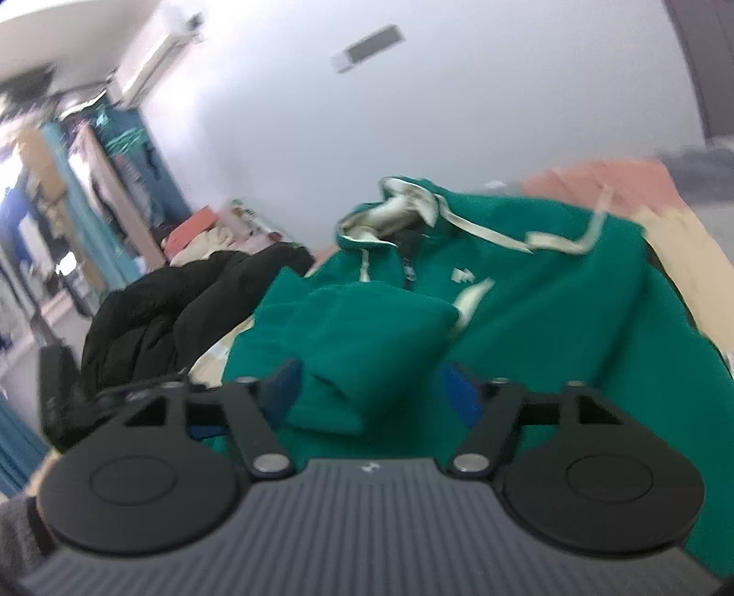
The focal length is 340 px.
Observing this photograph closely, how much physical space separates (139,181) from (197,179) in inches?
20.32

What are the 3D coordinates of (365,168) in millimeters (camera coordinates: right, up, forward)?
(-30, 529, 1507)

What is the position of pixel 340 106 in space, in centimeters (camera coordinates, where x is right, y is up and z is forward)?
(-13.9, 78.5, 136.2)

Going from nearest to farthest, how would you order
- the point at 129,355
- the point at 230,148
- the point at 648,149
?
the point at 129,355, the point at 648,149, the point at 230,148

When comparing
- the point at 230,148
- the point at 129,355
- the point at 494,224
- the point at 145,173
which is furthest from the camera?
the point at 230,148

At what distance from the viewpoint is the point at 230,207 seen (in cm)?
183.1

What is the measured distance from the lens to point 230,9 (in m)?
1.163

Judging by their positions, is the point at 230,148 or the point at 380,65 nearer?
the point at 380,65

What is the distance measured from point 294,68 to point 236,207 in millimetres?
866

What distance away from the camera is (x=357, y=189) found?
1.584 metres

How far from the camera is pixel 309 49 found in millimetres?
1233

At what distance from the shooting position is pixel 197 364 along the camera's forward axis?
0.540 meters

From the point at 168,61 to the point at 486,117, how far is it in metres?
1.737

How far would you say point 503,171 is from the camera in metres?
1.308

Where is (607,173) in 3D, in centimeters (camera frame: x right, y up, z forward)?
(31.8, 14.8, 36.0)

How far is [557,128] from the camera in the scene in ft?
3.676

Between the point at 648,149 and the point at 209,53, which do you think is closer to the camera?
the point at 648,149

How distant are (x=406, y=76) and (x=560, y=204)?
46.15 inches

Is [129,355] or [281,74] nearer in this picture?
[129,355]

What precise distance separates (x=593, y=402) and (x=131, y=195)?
1.779 meters

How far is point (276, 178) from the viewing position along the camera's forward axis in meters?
1.686

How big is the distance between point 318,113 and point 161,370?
129.7cm

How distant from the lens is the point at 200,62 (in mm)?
1378
